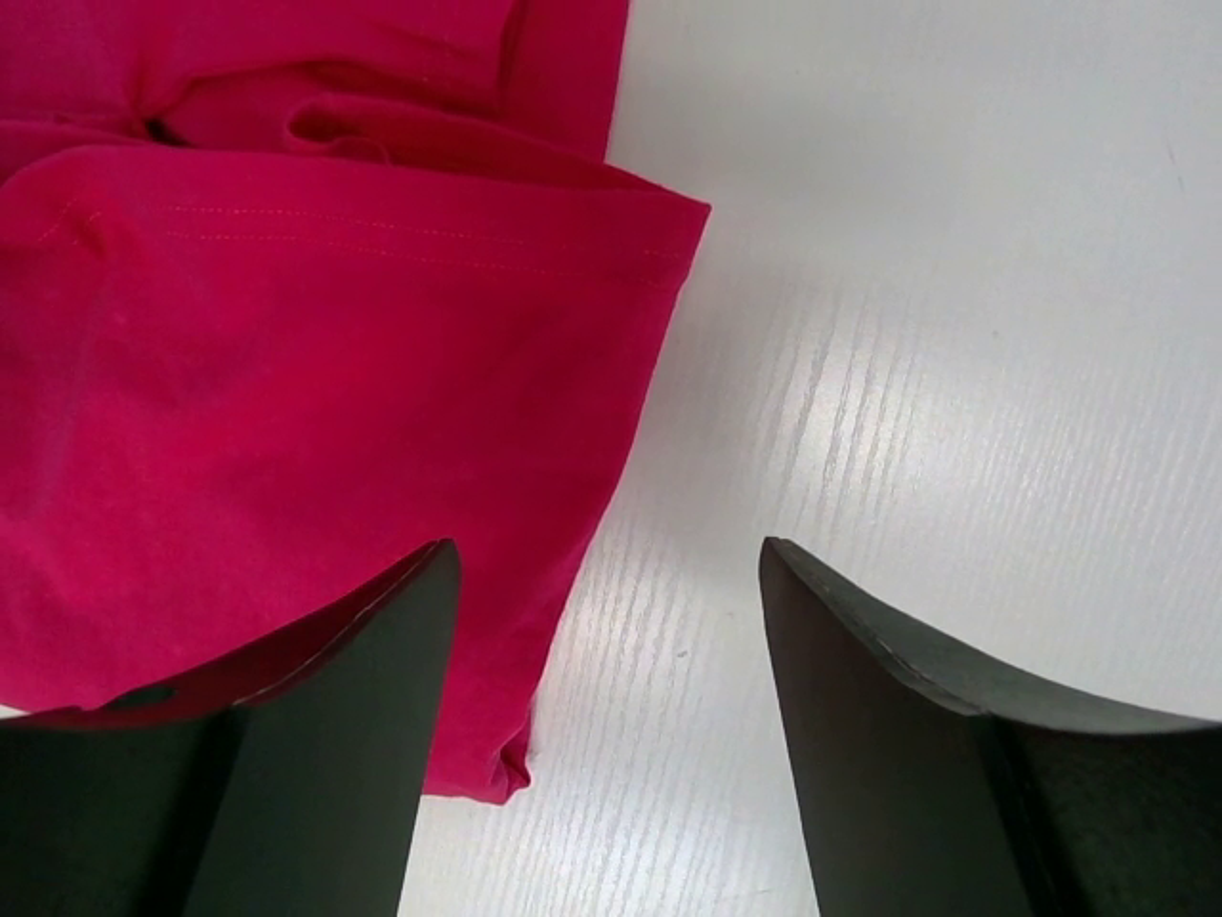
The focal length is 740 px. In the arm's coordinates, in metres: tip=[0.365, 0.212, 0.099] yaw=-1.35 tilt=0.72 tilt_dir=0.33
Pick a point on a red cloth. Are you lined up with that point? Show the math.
Red cloth: at (346, 333)
Where the gripper would land, going straight down: (634, 473)
Error right in the image ≈ -0.079 m
Error up in the image ≈ 0.043 m
Image right, in the arm's axes = (cos(yaw), sin(yaw)) = (cos(-1.35), sin(-1.35)) = (0.219, -0.976)
Image up, in the arm's axes = (-sin(yaw), cos(yaw)) = (0.976, 0.219)
Move = error right × image right + error up × image up = -0.079 × (0.219, -0.976) + 0.043 × (0.976, 0.219) = (0.025, 0.087) m
Target = tip + move = (0.365, 0.212) + (0.025, 0.087) = (0.390, 0.299) m
Length of the move = √(0.025² + 0.087²) = 0.091 m
Lined up (within 0.02 m)? 0.091 ≥ 0.02, so no
